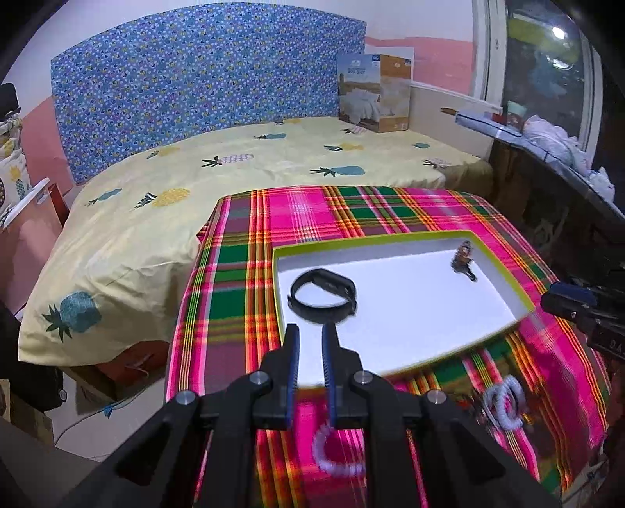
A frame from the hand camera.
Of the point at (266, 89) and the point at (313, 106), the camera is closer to the point at (266, 89).
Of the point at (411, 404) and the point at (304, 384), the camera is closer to the point at (411, 404).
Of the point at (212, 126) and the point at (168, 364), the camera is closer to the point at (168, 364).
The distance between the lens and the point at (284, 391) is 2.9 in.
